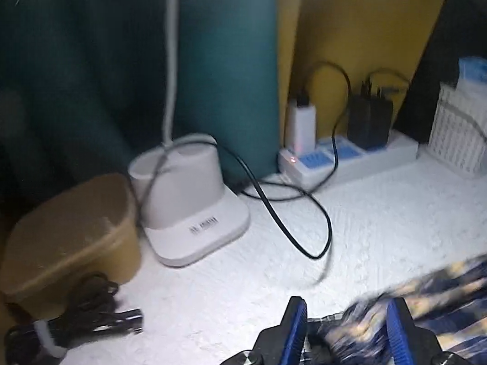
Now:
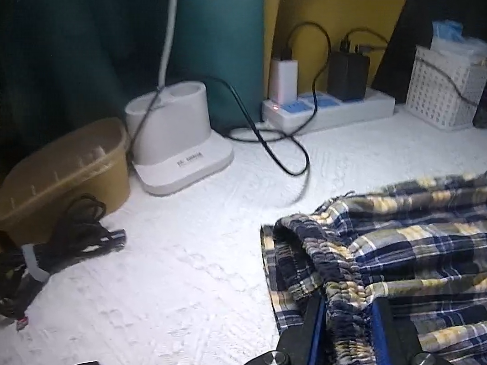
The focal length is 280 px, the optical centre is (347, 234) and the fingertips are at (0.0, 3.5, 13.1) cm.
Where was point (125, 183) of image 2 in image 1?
[135, 249]
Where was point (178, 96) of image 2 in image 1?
[187, 156]
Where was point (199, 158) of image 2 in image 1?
[214, 224]
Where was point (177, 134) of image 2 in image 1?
[188, 197]
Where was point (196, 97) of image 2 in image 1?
[206, 158]
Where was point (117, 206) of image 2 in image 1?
[129, 276]
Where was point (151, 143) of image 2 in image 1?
[160, 207]
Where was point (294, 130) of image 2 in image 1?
[314, 187]
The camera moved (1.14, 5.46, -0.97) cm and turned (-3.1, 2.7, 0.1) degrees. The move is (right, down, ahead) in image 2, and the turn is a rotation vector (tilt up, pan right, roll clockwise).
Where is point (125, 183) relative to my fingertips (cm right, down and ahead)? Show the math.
Match in image 1: (135, 249)
Lens distortion: too large to triangulate
Depth ≈ 19.6 cm
Right of the camera ≈ -20.6 cm
Down from the camera ≈ -4.7 cm
From the fingertips = (right, down, depth) - fingertips = (-20.6, -4.7, 19.6) - (0.0, 3.5, 13.1) = (-20.6, -8.2, 6.5) cm
Would the fingertips close on that exact spot? no
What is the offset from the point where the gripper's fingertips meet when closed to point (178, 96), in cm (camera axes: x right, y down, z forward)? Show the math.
Match in image 1: (187, 156)
Lens distortion: too large to triangulate
Depth ≈ 21.5 cm
Right of the camera ≈ -16.6 cm
Down from the camera ≈ -13.6 cm
From the fingertips = (right, down, depth) - fingertips = (-16.6, -13.6, 21.5) - (0.0, 3.5, 13.1) = (-16.6, -17.1, 8.4) cm
Would the fingertips close on that exact spot? no
